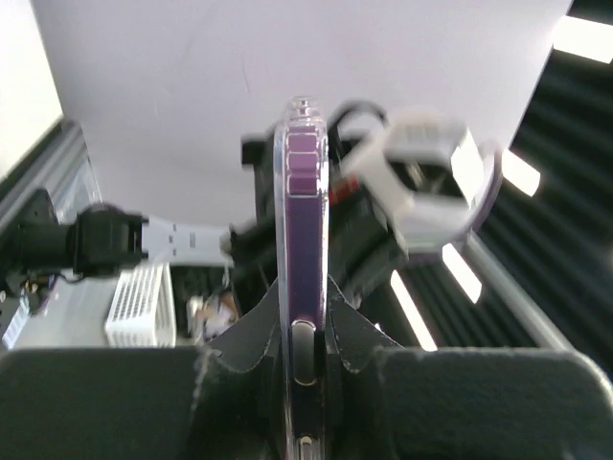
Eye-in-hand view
Range to the point at x=552, y=220 (cm)? Number only.
Answer:
243.9
Depth reading at the point at x=324, y=324 (cm)? Number only.
Answer:
8.9
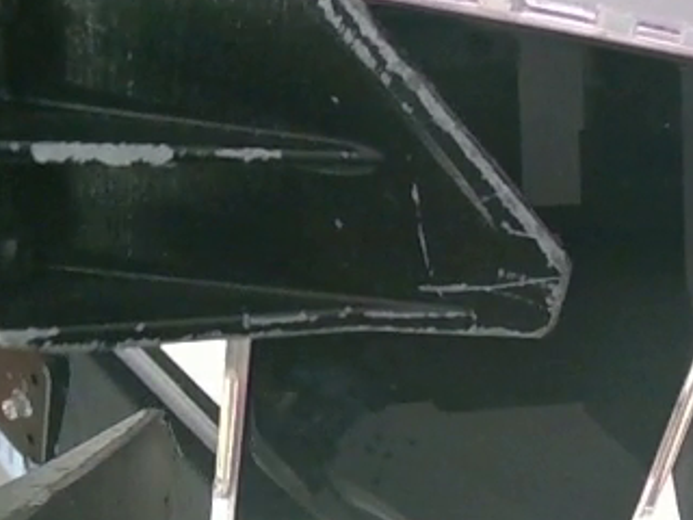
Range to the point at x=343, y=274 (cm)? Number only.
Answer:
11.3
Depth reading at the point at x=306, y=146 (cm)? Number only.
Answer:
10.5
